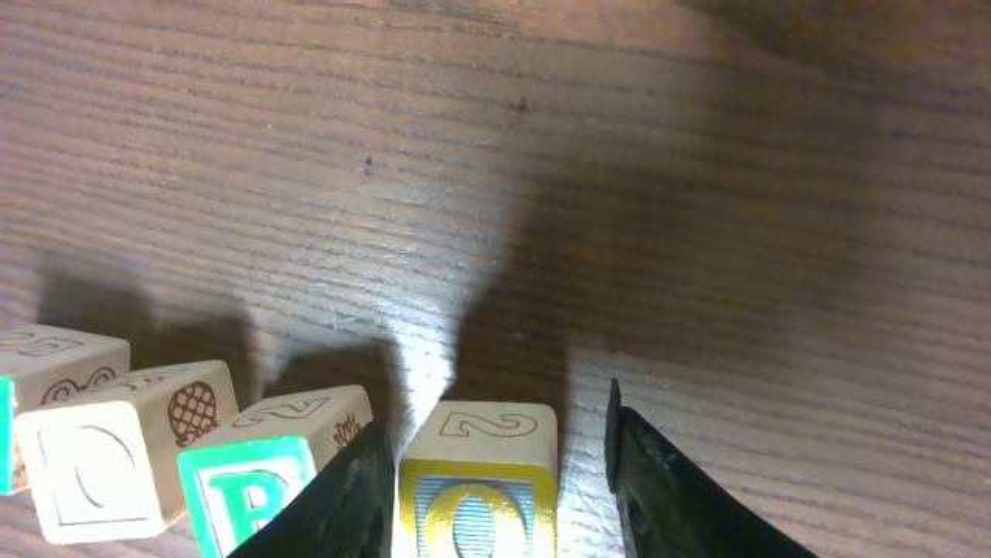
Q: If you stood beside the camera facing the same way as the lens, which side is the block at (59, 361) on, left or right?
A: Left.
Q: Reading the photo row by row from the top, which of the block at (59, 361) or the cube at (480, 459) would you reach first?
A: The block.
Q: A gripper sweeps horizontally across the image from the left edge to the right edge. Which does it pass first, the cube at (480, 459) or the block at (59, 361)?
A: The block.
